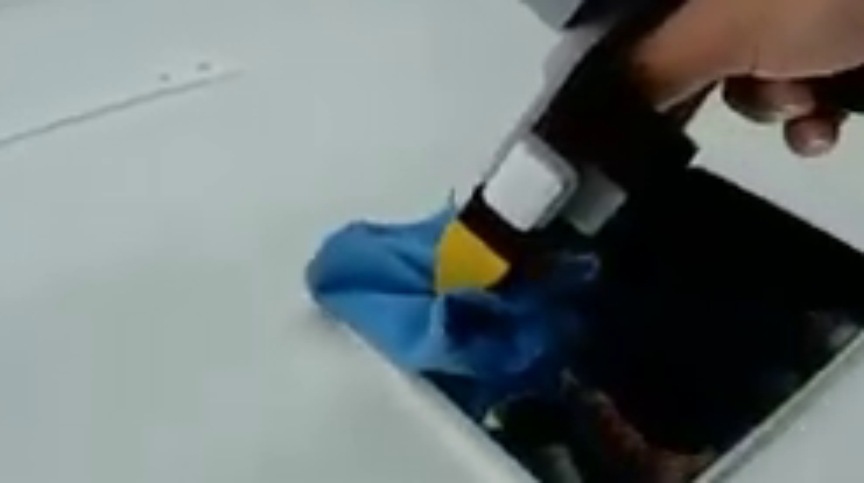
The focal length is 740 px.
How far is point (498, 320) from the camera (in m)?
0.288
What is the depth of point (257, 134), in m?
0.490
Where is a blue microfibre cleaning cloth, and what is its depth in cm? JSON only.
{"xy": [494, 344], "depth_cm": 28.8}
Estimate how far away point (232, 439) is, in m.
0.264
